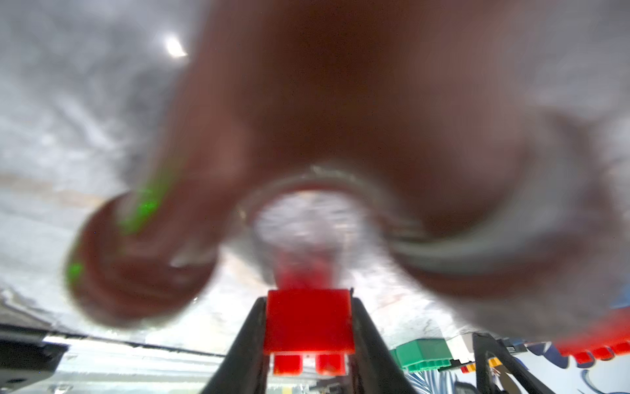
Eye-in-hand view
1. Can you tell if point (175, 328) is more than 8 centimetres away from the camera? Format: JSON
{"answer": true}
2. How far are point (175, 328) and point (254, 265) from each other? (in centimeters) Format: JSON
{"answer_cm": 7.7}
3. Which one is less deep in the scene, point (254, 265) or point (396, 290)? Format: JSON
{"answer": "point (254, 265)"}
